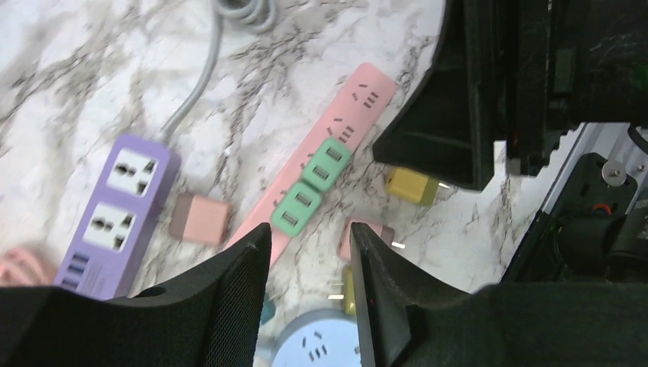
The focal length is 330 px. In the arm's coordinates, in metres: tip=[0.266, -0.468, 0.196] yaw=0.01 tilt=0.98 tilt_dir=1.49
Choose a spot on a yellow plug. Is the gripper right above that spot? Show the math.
Yellow plug: at (410, 185)
Going straight down, the gripper lands at: (298, 225)
Offset right in the image: about 0.109 m
Offset up in the image: about 0.036 m
Image right, in the arm's axes = (cos(yaw), sin(yaw)) = (cos(0.01), sin(0.01)) = (1.000, 0.010)
Image up, in the arm's axes = (-sin(yaw), cos(yaw)) = (-0.010, 1.000)
Move = offset right * image right + offset up * image up = 0.109 * (1.000, 0.010) + 0.036 * (-0.010, 1.000) = (0.109, 0.037) m
Target = tip + move = (0.266, -0.468) + (0.109, 0.037) = (0.375, -0.431) m
Length of the move = sqrt(0.109^2 + 0.037^2) = 0.115 m
Lined up (within 0.02 m)? 0.115 >= 0.02, so no
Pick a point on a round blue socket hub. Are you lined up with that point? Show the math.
Round blue socket hub: at (318, 343)
Going straight down, the gripper lands at: (298, 225)
Offset right in the image: about 0.020 m
Offset up in the image: about -0.105 m
Image right, in the arm's axes = (cos(yaw), sin(yaw)) = (cos(0.01), sin(0.01)) = (1.000, 0.010)
Image up, in the arm's axes = (-sin(yaw), cos(yaw)) = (-0.010, 1.000)
Move = offset right * image right + offset up * image up = 0.020 * (1.000, 0.010) + (-0.105) * (-0.010, 1.000) = (0.021, -0.105) m
Target = tip + move = (0.266, -0.468) + (0.021, -0.105) = (0.287, -0.573) m
Length of the move = sqrt(0.021^2 + (-0.105)^2) = 0.107 m
Lined up (within 0.02 m)? 0.107 >= 0.02, so no
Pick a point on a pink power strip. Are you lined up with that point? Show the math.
Pink power strip: at (351, 114)
Going straight down, the gripper lands at: (298, 225)
Offset right in the image: about 0.052 m
Offset up in the image: about 0.102 m
Image right, in the arm's axes = (cos(yaw), sin(yaw)) = (cos(0.01), sin(0.01)) = (1.000, 0.010)
Image up, in the arm's axes = (-sin(yaw), cos(yaw)) = (-0.010, 1.000)
Move = offset right * image right + offset up * image up = 0.052 * (1.000, 0.010) + 0.102 * (-0.010, 1.000) = (0.051, 0.103) m
Target = tip + move = (0.266, -0.468) + (0.051, 0.103) = (0.317, -0.365) m
Length of the move = sqrt(0.051^2 + 0.103^2) = 0.115 m
Lined up (within 0.02 m)? 0.115 >= 0.02, so no
